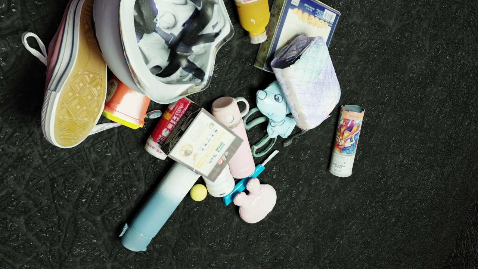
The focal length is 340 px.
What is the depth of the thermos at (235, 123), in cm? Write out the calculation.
Opposite edges: (228, 96), (237, 178)
Physical span across the view ~ 19.1 cm
Span in the image = sqrt((237 - 228)**2 + (178 - 96)**2) = 82 px
Distance from the camera = focal length * physical span / span in the image = 340 * 19.1 / 82 = 79.2 cm
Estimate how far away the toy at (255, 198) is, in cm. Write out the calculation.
Opposite edges: (271, 185), (242, 219)
Physical span across the view ~ 12.0 cm
Span in the image = sqrt((271 - 242)**2 + (219 - 185)**2) = 45 px
Distance from the camera = focal length * physical span / span in the image = 340 * 12.0 / 45 = 90.7 cm
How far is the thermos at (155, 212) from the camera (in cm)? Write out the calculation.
Opposite edges: (187, 167), (127, 249)
Physical span across the view ~ 22.2 cm
Span in the image = sqrt((187 - 127)**2 + (249 - 167)**2) = 102 px
Distance from the camera = focal length * physical span / span in the image = 340 * 22.2 / 102 = 74.0 cm
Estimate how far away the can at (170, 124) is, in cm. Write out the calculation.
Opposite edges: (185, 97), (156, 157)
Physical span across the view ~ 13.6 cm
Span in the image = sqrt((185 - 156)**2 + (157 - 97)**2) = 67 px
Distance from the camera = focal length * physical span / span in the image = 340 * 13.6 / 67 = 69.0 cm
